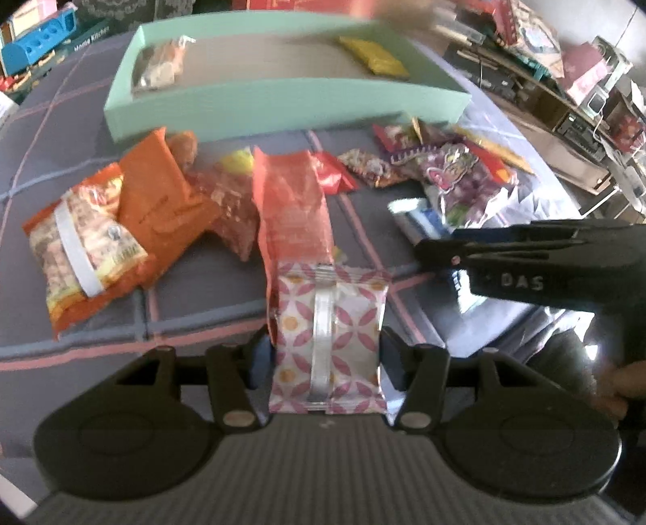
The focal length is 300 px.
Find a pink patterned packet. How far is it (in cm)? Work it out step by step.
Location: (330, 309)
Endpoints: (277, 337), (378, 340)
Size in pixels = √((378 - 277)² + (340 - 337)²) = 101 px
Real size ≈ 4.4 cm
Depth = focal length · real size / size in pixels = 300 · 4.4 / 101 = 13.1 cm
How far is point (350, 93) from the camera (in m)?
0.242
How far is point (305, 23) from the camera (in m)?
0.349
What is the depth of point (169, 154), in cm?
17.7
